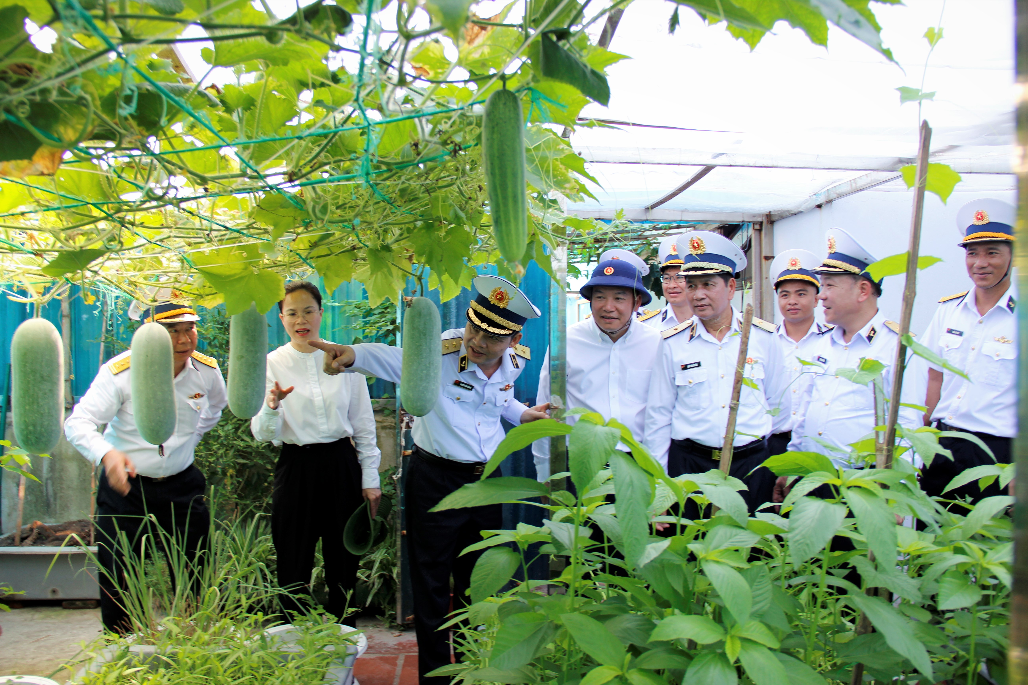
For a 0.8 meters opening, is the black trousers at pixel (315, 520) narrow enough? Yes.
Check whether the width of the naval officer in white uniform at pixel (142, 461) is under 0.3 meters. No.
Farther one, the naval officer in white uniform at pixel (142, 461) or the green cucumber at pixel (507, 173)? The naval officer in white uniform is further away.
